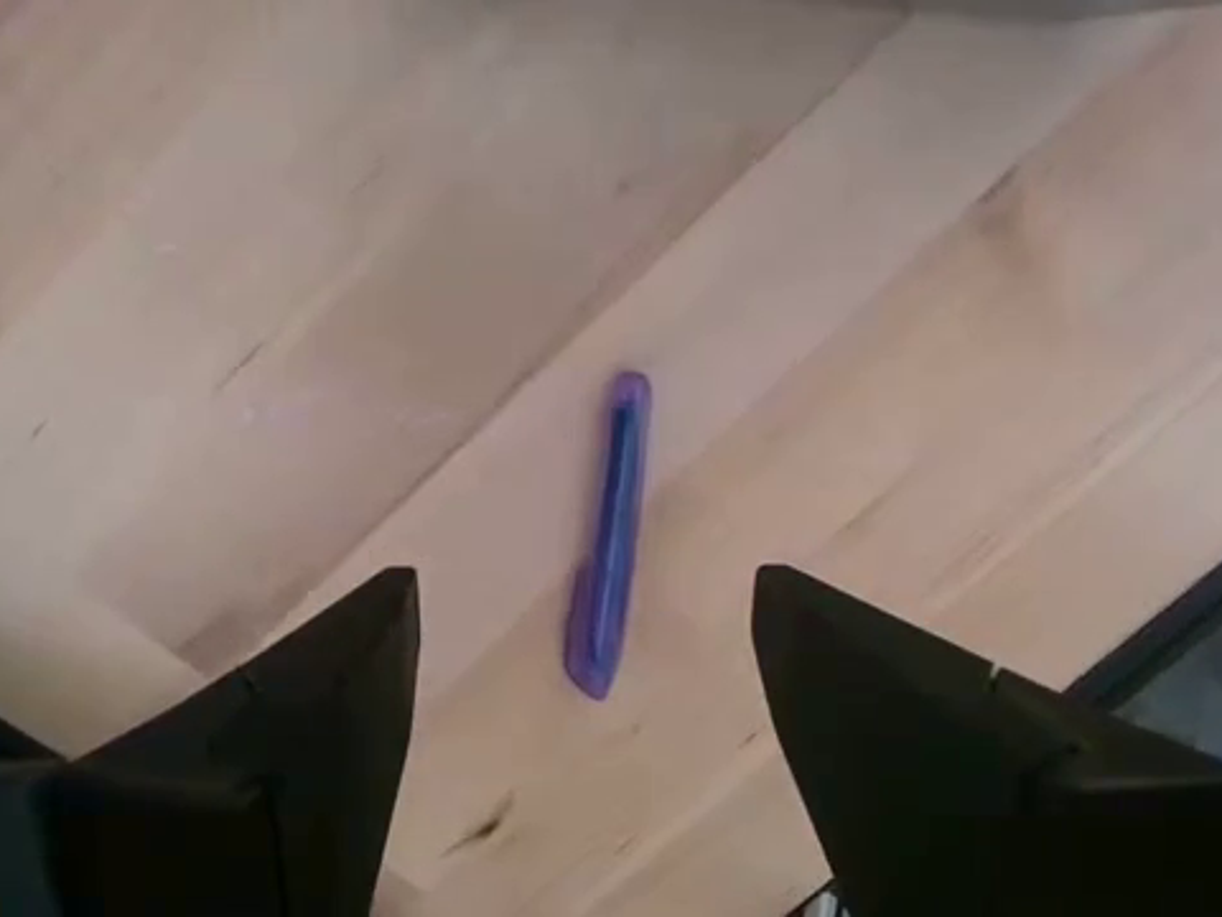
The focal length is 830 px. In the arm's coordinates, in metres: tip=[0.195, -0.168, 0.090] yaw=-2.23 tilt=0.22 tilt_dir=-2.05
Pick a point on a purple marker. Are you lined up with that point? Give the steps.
Purple marker: at (607, 533)
Spot straight below the gripper: (474, 421)
Error right in the image ≈ 0.033 m
Error up in the image ≈ -0.031 m
Image right, in the arm's axes = (cos(yaw), sin(yaw)) = (cos(-2.23), sin(-2.23)) = (-0.612, -0.790)
Image up, in the arm's axes = (-sin(yaw), cos(yaw)) = (0.790, -0.612)
Move = error right × image right + error up × image up = 0.033 × (-0.612, -0.790) + (-0.031) × (0.790, -0.612) = (-0.045, -0.007) m
New position = tip + move = (0.195, -0.168) + (-0.045, -0.007) = (0.150, -0.175) m
Length of the move = √((-0.045)² + (-0.007)²) = 0.046 m
Lined up (within 0.02 m)? 0.046 ≥ 0.02, so no
